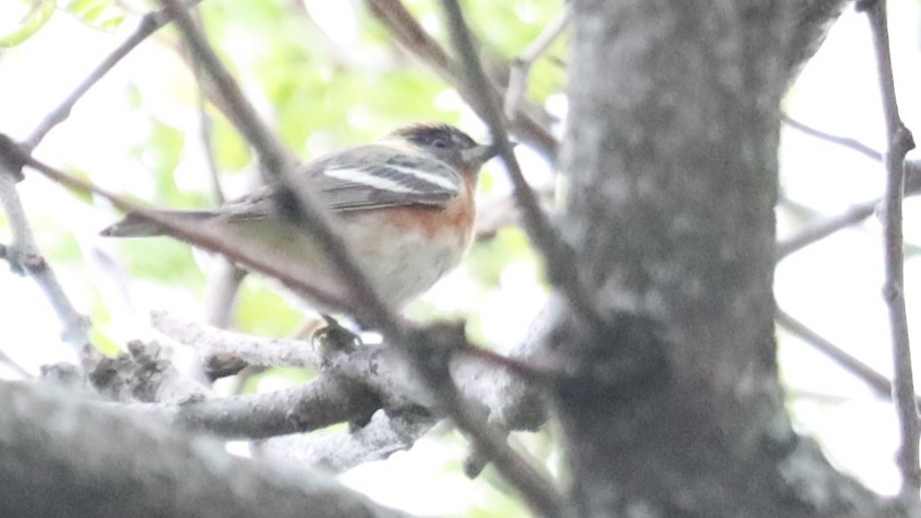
Question: I'm trying to figure out if the bird at (367, 213) or the surface at (652, 62) is closer to the camera. Which?
Answer: the surface at (652, 62)

Question: In this picture, how far from the camera is the surface at (598, 360)? Answer in centimetres.
Answer: approx. 42.4 cm

Question: Taking 61 cm as the threshold, is the surface at (586, 12) beyond it from the camera?
Answer: no

Question: Say the depth of the surface at (708, 40). Answer in centimetres.
Answer: approx. 43.2 cm

Question: Estimate the real-world distance between the surface at (652, 62) and the bird at (367, 213). Answer in centimetres.
Answer: approx. 37.1 cm

Question: I'm wondering how far the surface at (586, 12) is from the surface at (598, 360). Answer in centimetres.
Answer: approx. 7.3 cm

